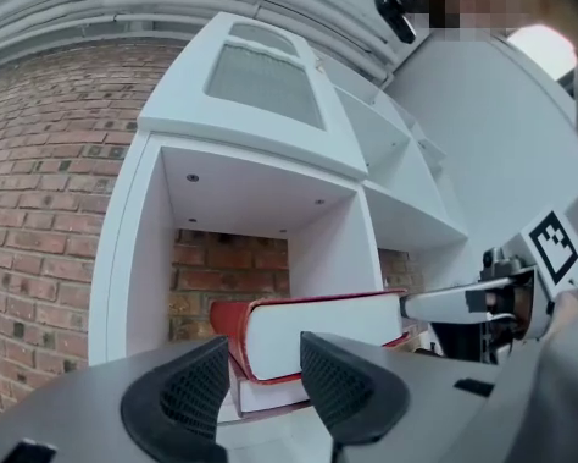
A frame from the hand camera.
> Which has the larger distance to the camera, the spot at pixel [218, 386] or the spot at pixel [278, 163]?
The spot at pixel [278, 163].
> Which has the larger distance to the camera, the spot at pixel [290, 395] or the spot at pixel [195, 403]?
The spot at pixel [290, 395].
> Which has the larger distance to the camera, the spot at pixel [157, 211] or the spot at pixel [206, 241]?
The spot at pixel [206, 241].
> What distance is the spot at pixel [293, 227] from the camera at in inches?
14.7 inches.
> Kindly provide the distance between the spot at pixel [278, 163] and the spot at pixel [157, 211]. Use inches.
5.8 inches.
